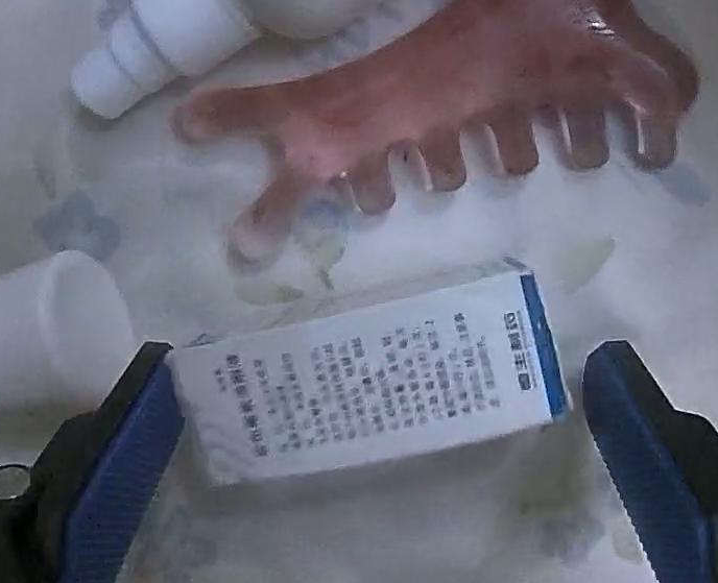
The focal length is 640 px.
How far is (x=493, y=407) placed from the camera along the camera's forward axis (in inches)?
3.94

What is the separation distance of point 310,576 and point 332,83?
95mm

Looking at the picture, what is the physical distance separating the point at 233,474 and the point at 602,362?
6.5 cm

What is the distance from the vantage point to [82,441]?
0.086 meters

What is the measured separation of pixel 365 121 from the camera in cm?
10.3

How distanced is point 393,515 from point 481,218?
0.058 meters

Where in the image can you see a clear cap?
(12,337)

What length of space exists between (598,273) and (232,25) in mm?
75

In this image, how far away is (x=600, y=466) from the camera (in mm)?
111

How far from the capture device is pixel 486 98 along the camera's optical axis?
0.327 feet

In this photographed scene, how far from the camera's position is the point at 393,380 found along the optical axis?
4.00 inches

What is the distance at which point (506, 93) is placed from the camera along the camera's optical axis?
99 mm

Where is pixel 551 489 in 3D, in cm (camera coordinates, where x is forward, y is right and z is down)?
(11.2, 3.5, 3.8)

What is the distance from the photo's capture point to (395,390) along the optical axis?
0.334 ft

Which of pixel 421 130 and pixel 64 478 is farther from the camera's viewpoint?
pixel 421 130

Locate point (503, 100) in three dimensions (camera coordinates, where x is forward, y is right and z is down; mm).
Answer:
(99, 24, -31)

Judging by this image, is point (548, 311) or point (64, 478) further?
point (548, 311)

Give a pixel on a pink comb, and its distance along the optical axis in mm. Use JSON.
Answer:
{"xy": [481, 99], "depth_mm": 100}

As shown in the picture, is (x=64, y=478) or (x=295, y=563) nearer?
(x=64, y=478)
